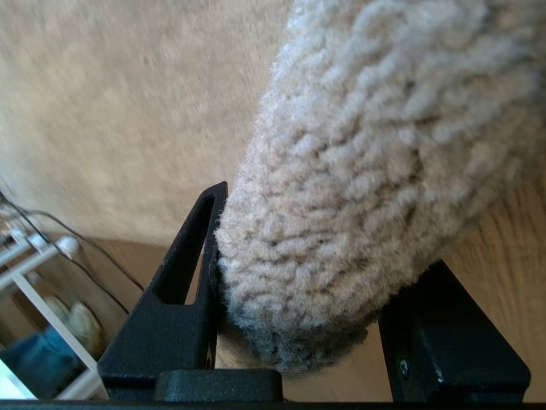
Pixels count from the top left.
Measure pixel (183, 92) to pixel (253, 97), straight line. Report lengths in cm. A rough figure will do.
10 cm
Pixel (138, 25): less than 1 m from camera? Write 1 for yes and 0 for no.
1
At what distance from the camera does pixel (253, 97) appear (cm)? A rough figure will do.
38 cm
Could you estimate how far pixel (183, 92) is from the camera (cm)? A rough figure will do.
43 cm
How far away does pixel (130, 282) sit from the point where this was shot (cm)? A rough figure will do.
88 cm
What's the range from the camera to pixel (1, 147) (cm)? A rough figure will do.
90 cm
